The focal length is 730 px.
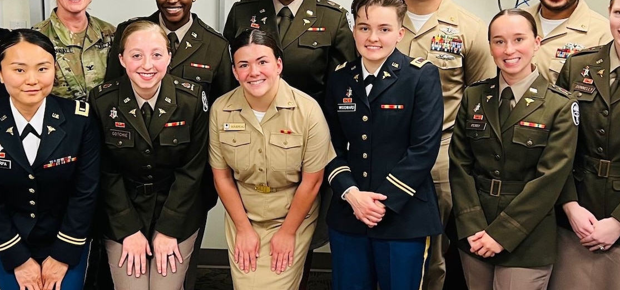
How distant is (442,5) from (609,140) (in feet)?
3.06

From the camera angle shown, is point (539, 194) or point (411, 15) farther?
point (411, 15)

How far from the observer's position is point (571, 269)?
2.60 meters

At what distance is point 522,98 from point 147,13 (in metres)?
2.18

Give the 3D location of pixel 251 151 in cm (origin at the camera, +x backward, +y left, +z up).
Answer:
(-266, 22, -2)

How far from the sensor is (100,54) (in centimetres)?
308

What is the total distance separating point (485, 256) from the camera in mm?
2574

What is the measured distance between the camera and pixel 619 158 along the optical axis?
8.33ft

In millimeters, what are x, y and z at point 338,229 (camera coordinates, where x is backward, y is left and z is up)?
(-2686, -102, -311)

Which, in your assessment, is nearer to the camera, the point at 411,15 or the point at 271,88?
the point at 271,88

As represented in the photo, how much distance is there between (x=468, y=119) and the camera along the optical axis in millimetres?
2586

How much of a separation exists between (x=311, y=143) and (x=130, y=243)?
2.52 feet

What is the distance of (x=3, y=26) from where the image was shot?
153 inches

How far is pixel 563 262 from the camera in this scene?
8.59 feet

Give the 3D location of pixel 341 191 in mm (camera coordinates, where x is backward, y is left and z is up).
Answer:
(-2652, -111, -170)

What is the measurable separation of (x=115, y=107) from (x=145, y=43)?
0.91 ft

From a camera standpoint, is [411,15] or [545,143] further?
[411,15]

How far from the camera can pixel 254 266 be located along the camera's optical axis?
2722 millimetres

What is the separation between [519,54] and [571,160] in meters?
0.39

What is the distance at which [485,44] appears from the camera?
3089 mm

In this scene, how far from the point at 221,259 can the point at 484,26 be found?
204 centimetres
